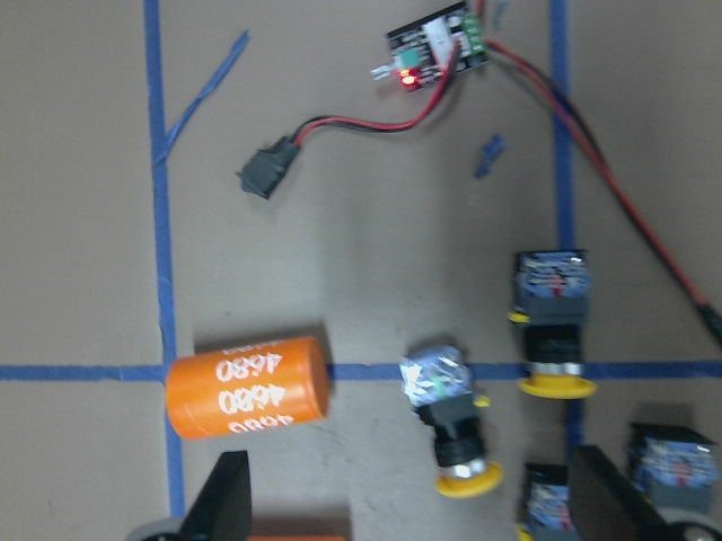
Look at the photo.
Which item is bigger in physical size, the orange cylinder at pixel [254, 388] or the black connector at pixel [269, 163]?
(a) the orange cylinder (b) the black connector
(a) the orange cylinder
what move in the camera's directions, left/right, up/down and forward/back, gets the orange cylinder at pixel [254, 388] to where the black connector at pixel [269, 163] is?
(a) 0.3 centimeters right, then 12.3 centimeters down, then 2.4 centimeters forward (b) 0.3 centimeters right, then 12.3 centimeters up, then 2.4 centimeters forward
(b) 0.3 centimeters right, then 12.3 centimeters up, then 2.4 centimeters forward
